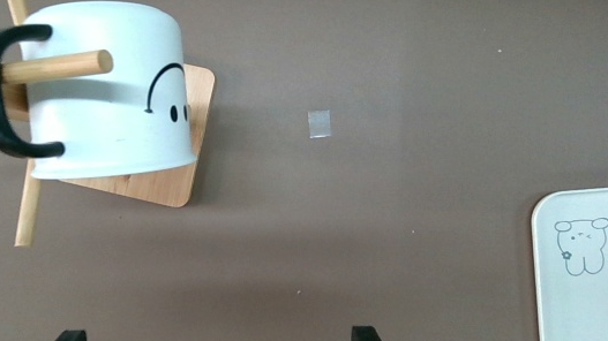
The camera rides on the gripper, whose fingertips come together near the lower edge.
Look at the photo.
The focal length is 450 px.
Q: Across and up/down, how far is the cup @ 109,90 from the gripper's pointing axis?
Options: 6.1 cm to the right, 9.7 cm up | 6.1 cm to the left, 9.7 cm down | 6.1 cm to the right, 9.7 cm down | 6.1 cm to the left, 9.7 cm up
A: 6.1 cm to the left, 9.7 cm up
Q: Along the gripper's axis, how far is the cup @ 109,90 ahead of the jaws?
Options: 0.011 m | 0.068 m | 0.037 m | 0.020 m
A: 0.068 m
